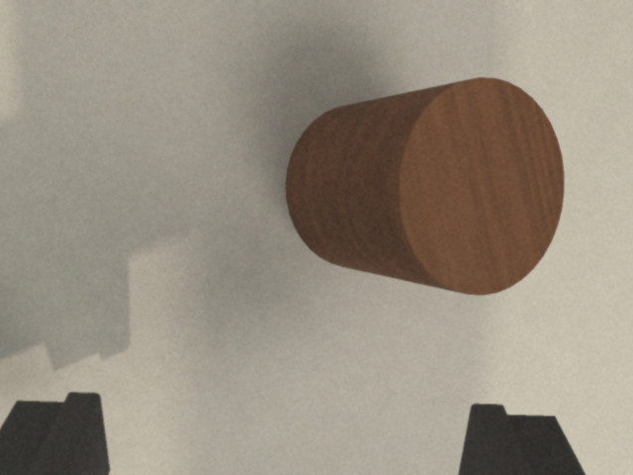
Q1. Guess how far the cylinder at (431, 186) is from the lens. [cm] Answer in JSON.
A1. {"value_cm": 12.4}

Q2. What's the straight distance from the cylinder at (431, 186) over to point (423, 250) (cm)? Answer in JSON.
A2. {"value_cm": 1.2}

Q3. What is the Euclidean distance between point (366, 104) and point (251, 107) (cm)? Answer in JSON.
A3. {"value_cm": 2.8}

Q4. point (251, 107) vs point (423, 250), which is further away
Answer in JSON.
A4. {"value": "point (251, 107)"}

Q5. Could you estimate how far point (316, 17) is from the camera (cm)? Answer in JSON.
A5. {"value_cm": 16.3}

Q6. How far away does point (66, 382) sit from the point where this was shot (cm)? Answer in JSON.
A6. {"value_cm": 14.0}

Q7. Guess how far point (159, 113) is from the lens. [cm] Answer in JSON.
A7. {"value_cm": 14.6}

